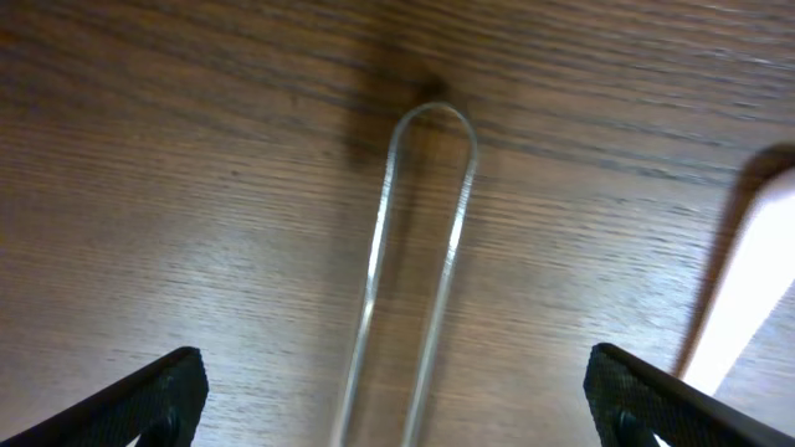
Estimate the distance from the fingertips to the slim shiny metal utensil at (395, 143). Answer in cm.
6.2

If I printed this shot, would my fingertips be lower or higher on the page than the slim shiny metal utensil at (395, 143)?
lower

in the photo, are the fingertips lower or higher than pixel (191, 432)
higher

